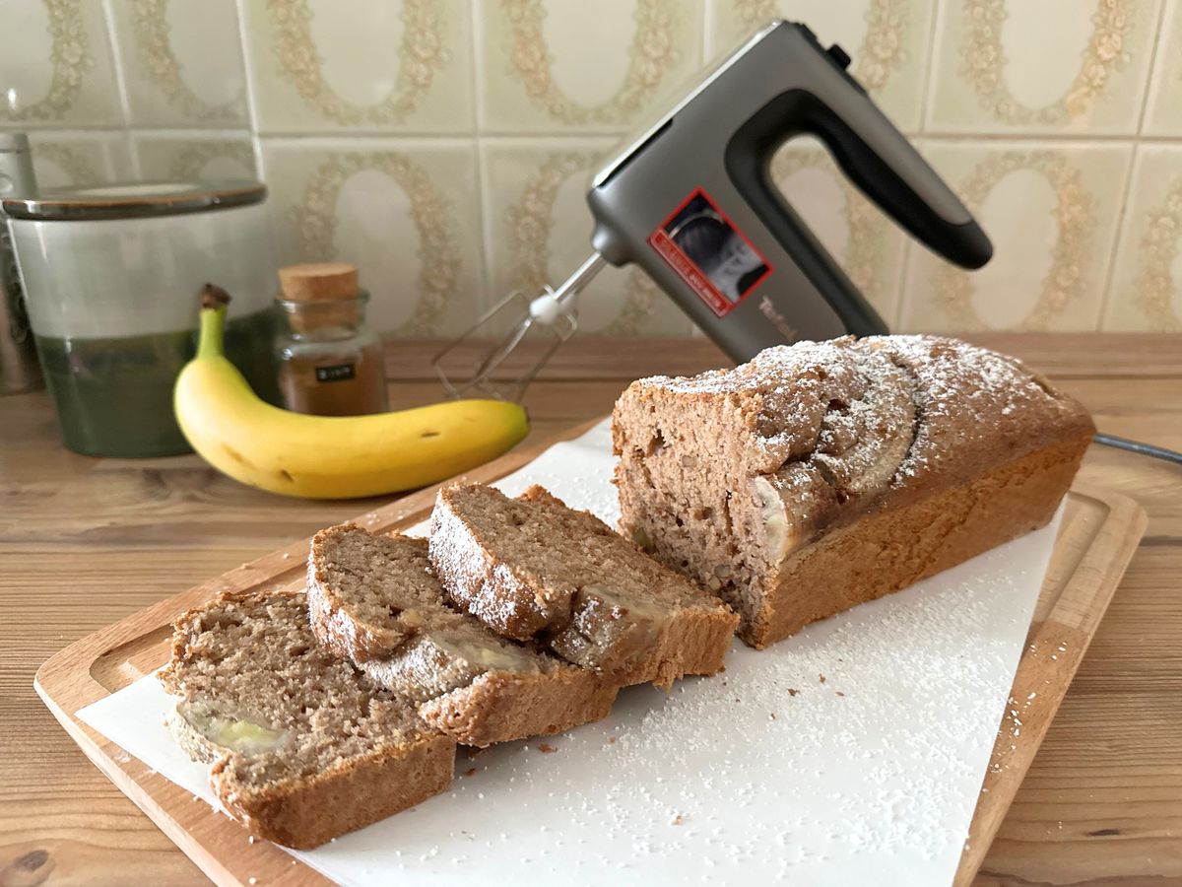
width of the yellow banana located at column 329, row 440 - 4 cm
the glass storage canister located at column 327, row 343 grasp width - 5 cm
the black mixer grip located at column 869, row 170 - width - 3 cm
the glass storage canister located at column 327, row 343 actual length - 8 cm
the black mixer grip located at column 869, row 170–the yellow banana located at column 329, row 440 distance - 30 cm
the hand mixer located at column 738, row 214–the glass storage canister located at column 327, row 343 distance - 22 cm
